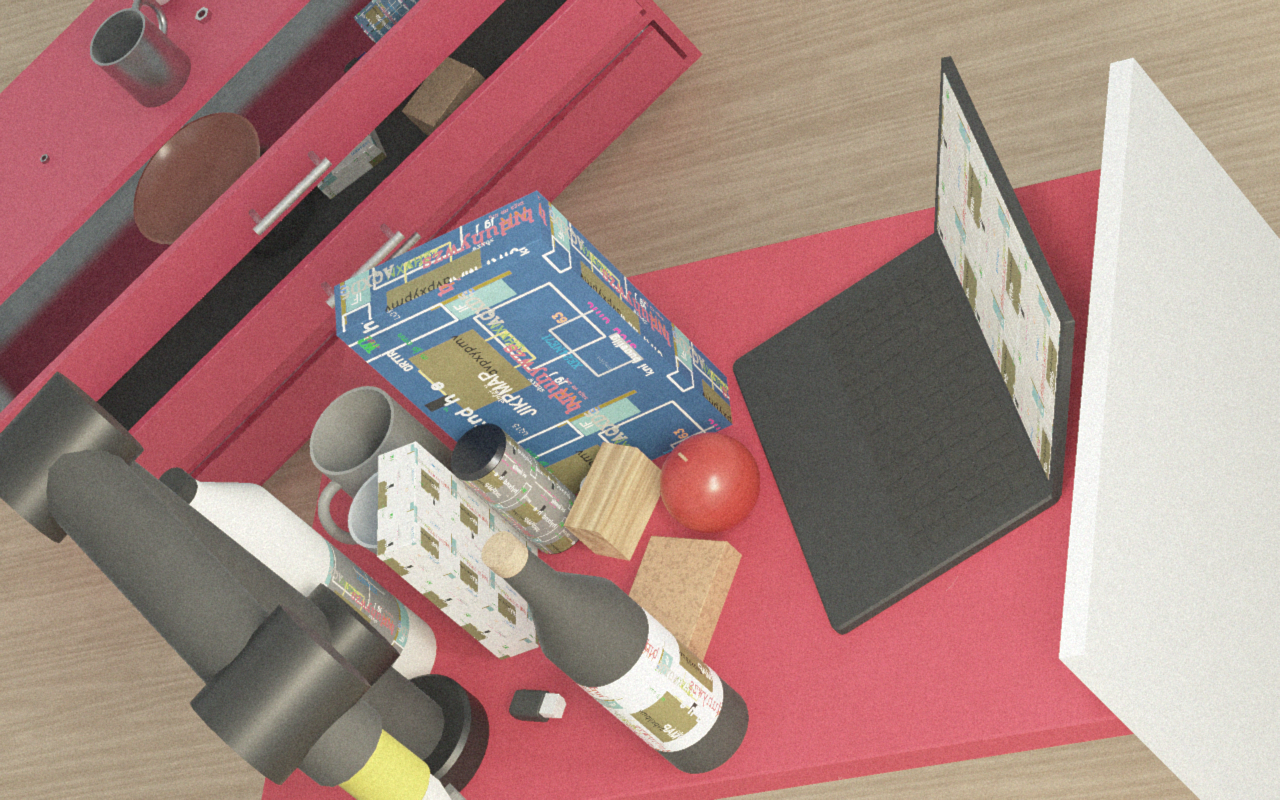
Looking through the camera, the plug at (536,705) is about 3.5 m away.
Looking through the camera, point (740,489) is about 3.5 m away.
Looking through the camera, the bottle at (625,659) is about 3.3 m away.
